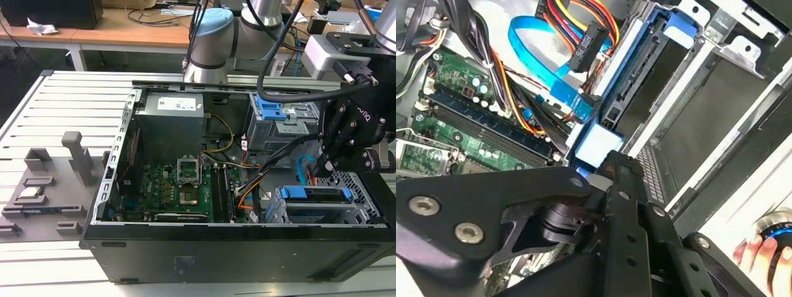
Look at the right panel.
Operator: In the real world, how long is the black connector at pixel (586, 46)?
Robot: 0.024 m
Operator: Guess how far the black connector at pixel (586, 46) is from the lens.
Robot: 0.151 m
